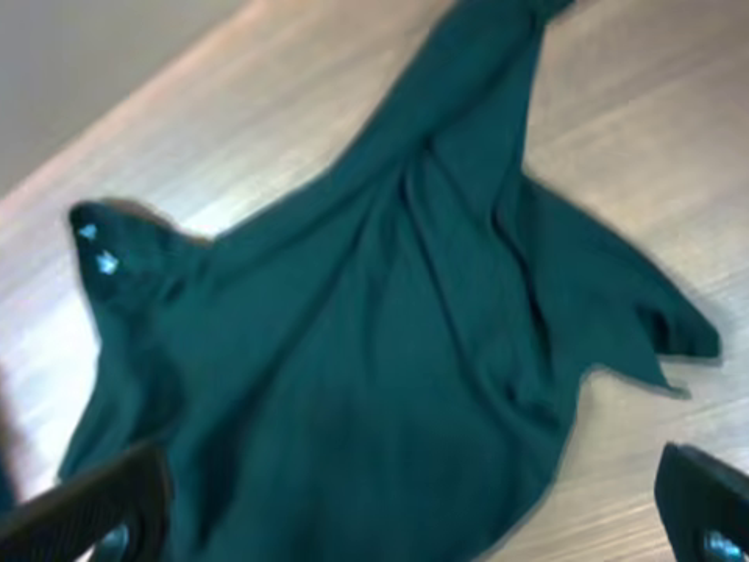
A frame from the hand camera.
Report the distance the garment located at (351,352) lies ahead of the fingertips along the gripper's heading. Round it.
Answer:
Approx. 28 cm.
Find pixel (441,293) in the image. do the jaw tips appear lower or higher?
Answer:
Lower.
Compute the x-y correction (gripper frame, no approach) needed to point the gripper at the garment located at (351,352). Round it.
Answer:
Left: 6 cm, then down: 16 cm.
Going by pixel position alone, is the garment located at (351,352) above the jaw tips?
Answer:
Yes.
